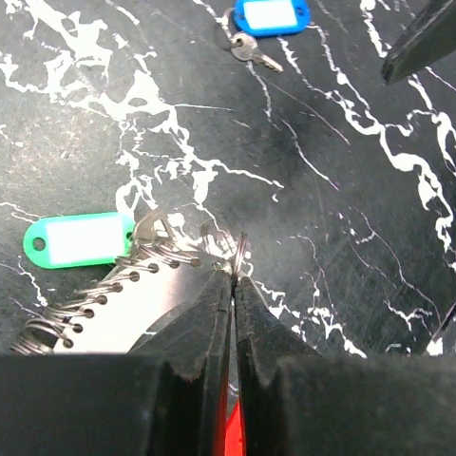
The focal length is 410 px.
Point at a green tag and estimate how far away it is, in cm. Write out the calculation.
Location: (68, 241)
Edge pixels: (77, 216), (81, 265)
Size in pixels = sqrt((81 - 77)^2 + (265 - 216)^2) = 49 px
Physical size ≈ 2.2 cm
Distance = focal length * physical size / size in pixels = 410 * 2.2 / 49 = 18.4 cm
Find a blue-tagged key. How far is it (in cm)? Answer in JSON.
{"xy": [267, 18], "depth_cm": 22.1}
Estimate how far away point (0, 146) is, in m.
0.172
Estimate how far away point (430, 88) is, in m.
0.281
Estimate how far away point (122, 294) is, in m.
0.173
